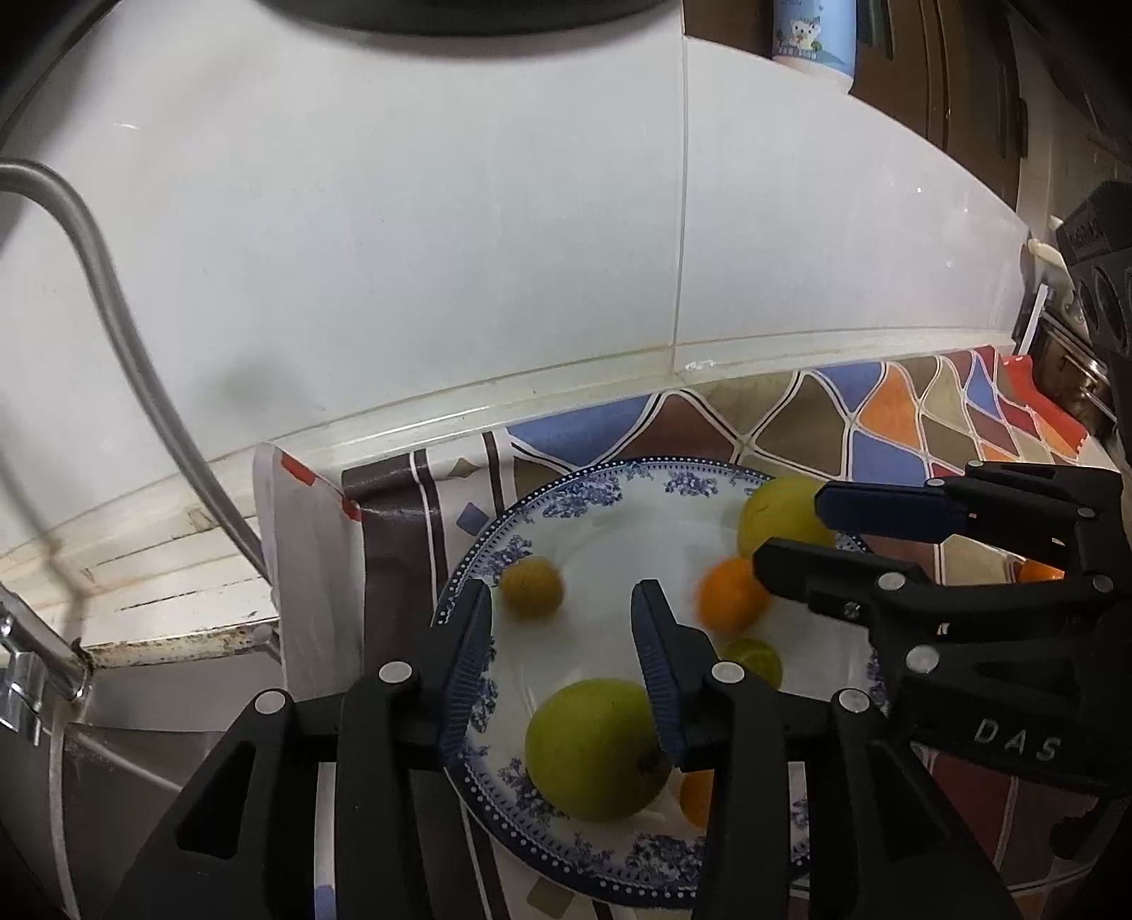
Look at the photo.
How wide is the small yellow fruit at x=532, y=586, so I know how far to open the claw? A rough figure will do.
Answer: Around 3 cm
